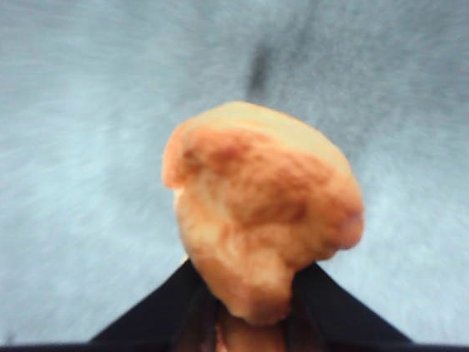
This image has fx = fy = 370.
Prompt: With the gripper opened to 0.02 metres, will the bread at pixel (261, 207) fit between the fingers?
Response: no

